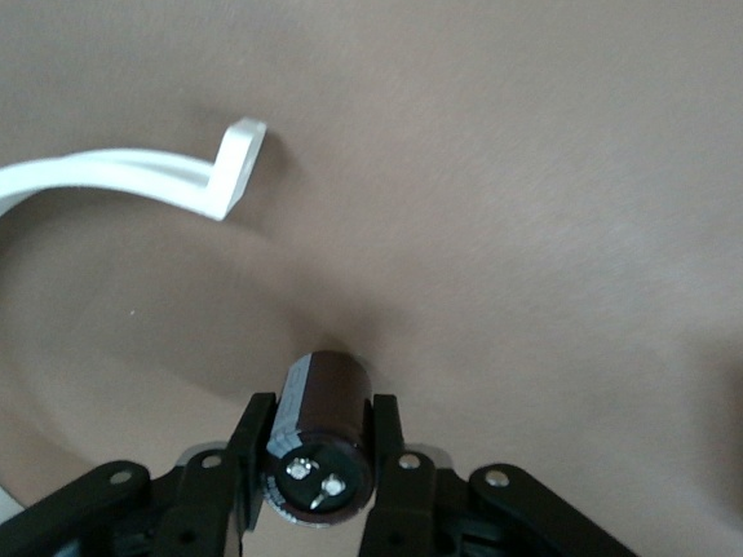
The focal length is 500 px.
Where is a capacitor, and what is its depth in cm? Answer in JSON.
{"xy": [319, 434], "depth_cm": 12.2}
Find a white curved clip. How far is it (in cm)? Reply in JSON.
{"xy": [66, 175], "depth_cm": 13.5}
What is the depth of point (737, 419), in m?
0.17
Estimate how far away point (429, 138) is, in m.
0.15
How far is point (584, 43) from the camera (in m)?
0.14
